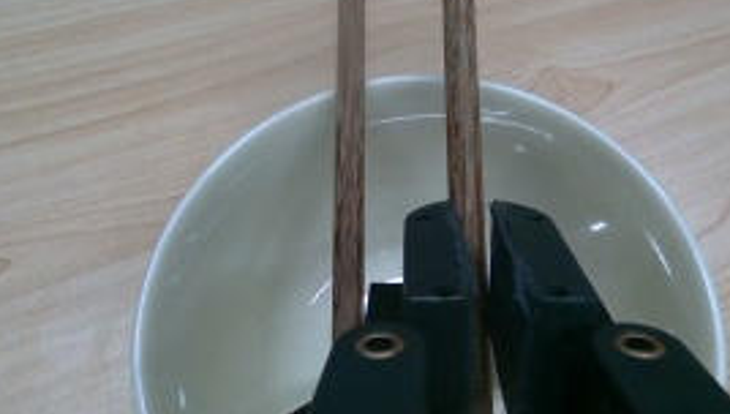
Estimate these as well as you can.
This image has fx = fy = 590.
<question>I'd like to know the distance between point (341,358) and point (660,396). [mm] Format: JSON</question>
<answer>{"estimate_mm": 36}</answer>
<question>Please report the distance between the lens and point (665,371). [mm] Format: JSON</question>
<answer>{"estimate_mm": 65}</answer>
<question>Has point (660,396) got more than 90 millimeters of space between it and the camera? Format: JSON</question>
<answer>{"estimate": false}</answer>
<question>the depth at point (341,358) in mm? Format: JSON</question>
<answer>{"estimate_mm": 72}</answer>
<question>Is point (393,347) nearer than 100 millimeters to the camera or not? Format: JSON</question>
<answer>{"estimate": true}</answer>
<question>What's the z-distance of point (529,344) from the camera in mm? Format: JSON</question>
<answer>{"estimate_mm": 79}</answer>
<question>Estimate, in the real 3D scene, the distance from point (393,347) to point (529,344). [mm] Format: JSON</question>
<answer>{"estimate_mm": 19}</answer>
